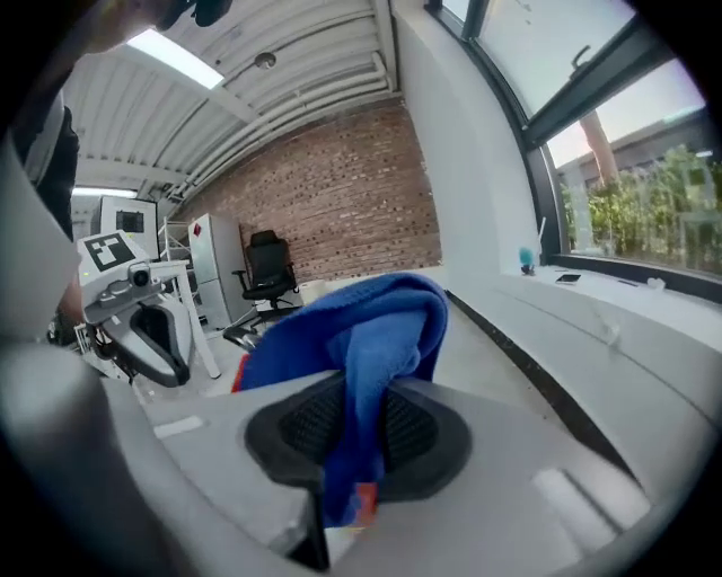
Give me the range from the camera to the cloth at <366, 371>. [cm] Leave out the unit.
8.9

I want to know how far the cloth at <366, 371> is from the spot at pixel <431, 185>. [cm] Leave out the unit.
202.2

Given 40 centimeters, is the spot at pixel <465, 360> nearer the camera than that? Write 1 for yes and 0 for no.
0

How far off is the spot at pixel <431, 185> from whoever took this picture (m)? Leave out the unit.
1.581

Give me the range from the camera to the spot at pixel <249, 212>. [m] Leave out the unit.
2.114

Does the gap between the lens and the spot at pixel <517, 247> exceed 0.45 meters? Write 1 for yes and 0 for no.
1

